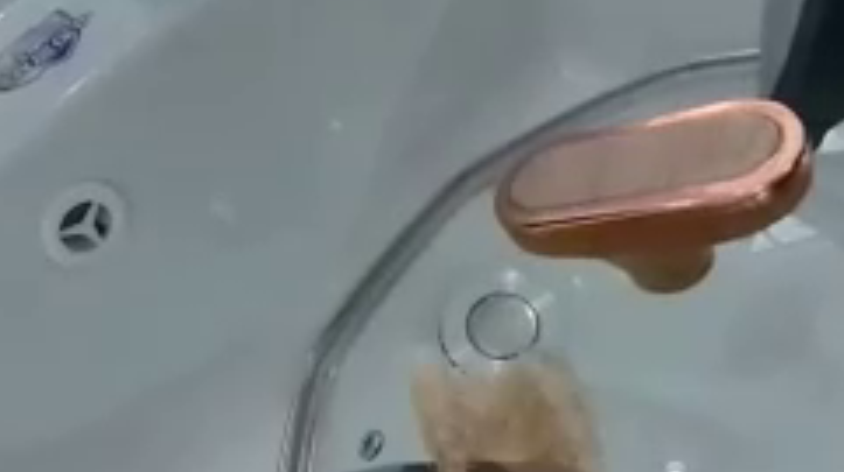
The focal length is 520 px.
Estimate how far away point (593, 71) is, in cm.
30.6
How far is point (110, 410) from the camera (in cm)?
16.2
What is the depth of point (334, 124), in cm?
21.4
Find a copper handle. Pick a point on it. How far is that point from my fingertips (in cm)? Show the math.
Where the fingertips would meet: at (481, 434), depth ≈ 11.0 cm
Copper handle: at (656, 183), depth ≈ 10.9 cm
Ahead = object depth - fingertip depth = 10.9 - 11.0 = -0.1 cm
Right of the fingertips ≈ 3.8 cm
Down from the fingertips ≈ -5.6 cm
Total distance = sqrt(ahead^2 + right^2 + down^2) = sqrt((-0.1)^2 + 3.8^2 + (-5.6)^2) = 6.8 cm
